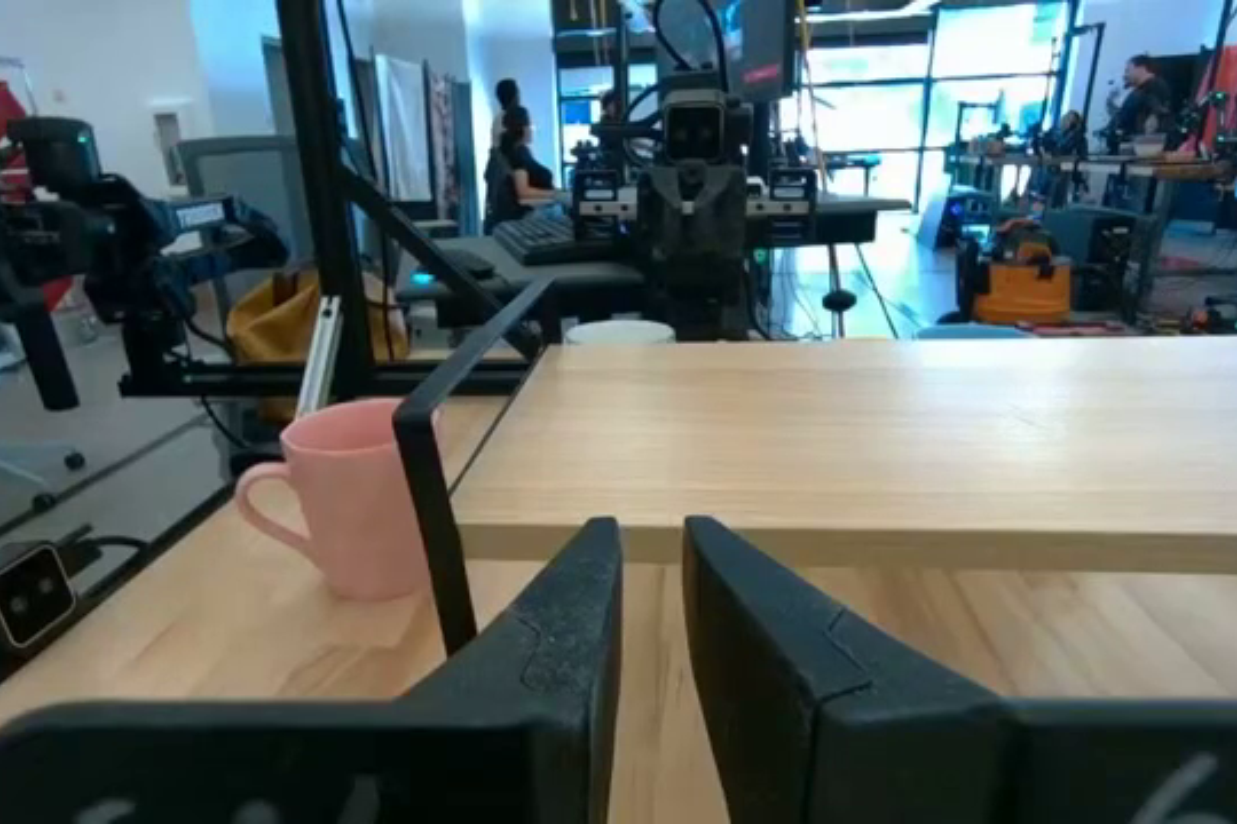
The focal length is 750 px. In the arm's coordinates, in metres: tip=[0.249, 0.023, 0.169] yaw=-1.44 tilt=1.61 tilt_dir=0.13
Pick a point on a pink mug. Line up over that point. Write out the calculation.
Pink mug: at (360, 545)
Spot straight below the gripper: (662, 796)
Offset right in the picture ~ -0.143 m
Offset up in the picture ~ 0.272 m
Picture right, in the arm's axes = (cos(yaw), sin(yaw)) = (cos(-1.44), sin(-1.44)) = (0.130, -0.991)
Picture up, in the arm's axes = (-sin(yaw), cos(yaw)) = (0.991, 0.130)
Move = offset right * picture right + offset up * picture up = -0.143 * (0.130, -0.991) + 0.272 * (0.991, 0.130) = (0.251, 0.177) m
Goal = tip + move = (0.249, 0.023) + (0.251, 0.177) = (0.500, 0.200) m
Length of the move = sqrt(0.251**2 + 0.177**2) = 0.307 m
Already lined up (within 0.02 m)? 0.307 >= 0.02, so no
